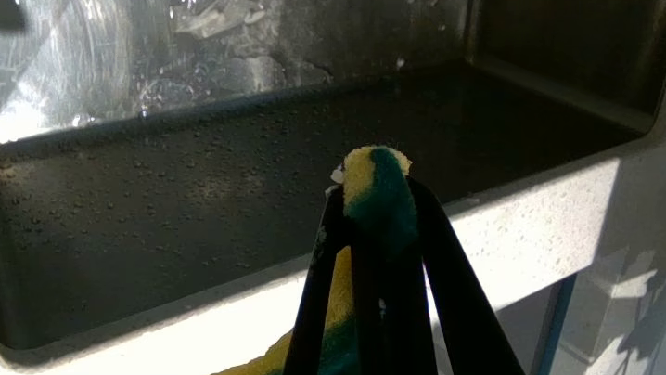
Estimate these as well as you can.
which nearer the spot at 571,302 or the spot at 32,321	the spot at 32,321
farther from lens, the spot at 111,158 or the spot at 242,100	the spot at 242,100
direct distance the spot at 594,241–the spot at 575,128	9.6 centimeters
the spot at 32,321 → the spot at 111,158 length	16.9 centimeters
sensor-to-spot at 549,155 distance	46.3 centimeters
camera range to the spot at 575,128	51.0 centimeters
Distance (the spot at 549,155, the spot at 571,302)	22.9 centimeters
